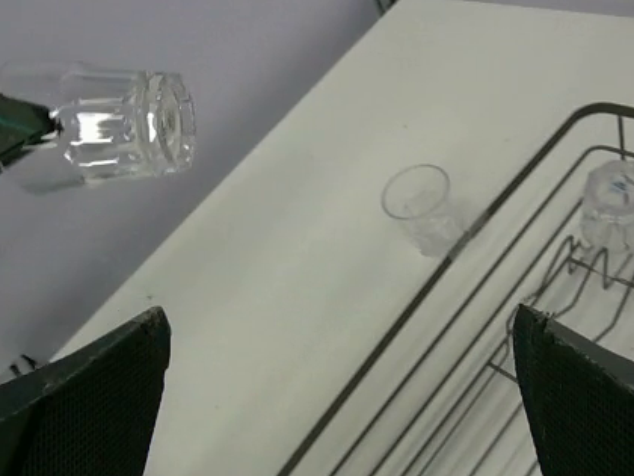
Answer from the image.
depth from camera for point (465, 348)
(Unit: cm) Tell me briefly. The camera sees point (465, 348) at a depth of 48.0 centimetres.
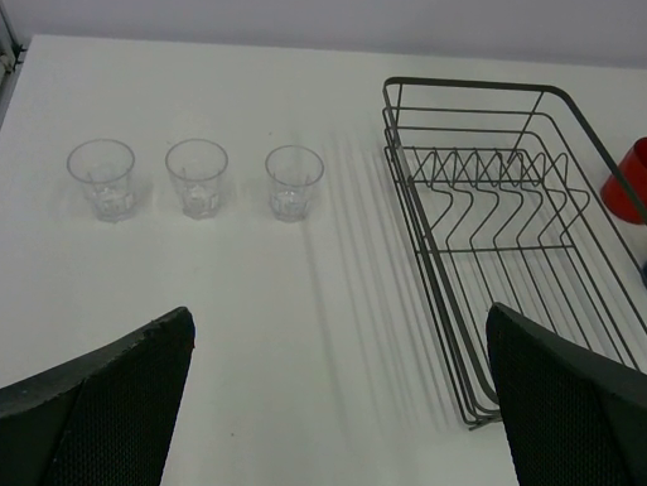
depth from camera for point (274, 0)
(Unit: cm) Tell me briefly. The camera sees point (274, 0) at a depth of 74.2 centimetres.
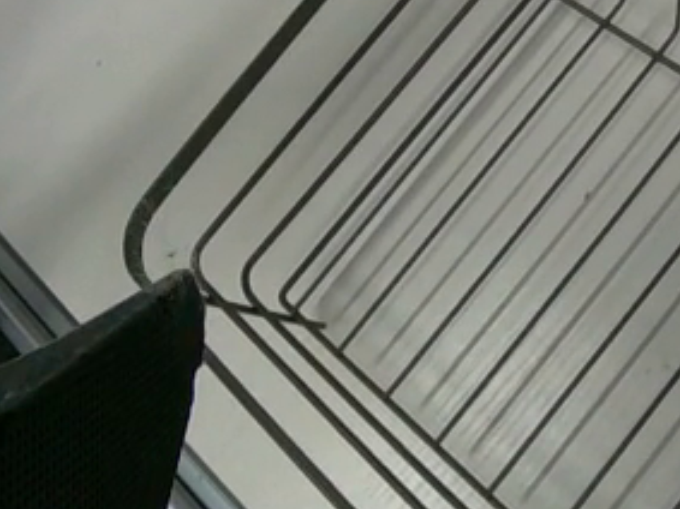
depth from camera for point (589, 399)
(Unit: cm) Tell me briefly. The camera sees point (589, 399) at a depth of 38.8 centimetres.
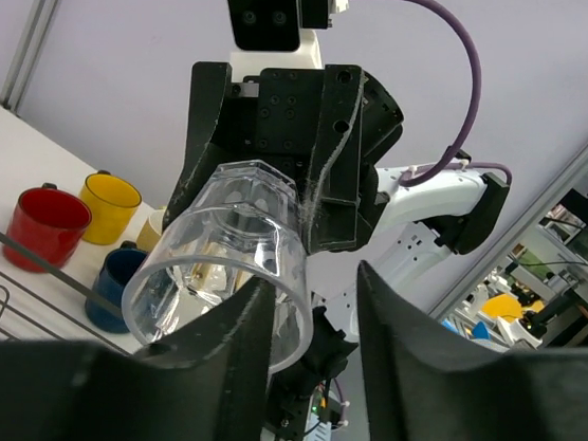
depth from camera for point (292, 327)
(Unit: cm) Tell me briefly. The camera sees point (292, 327) at a depth of 14.9 centimetres.
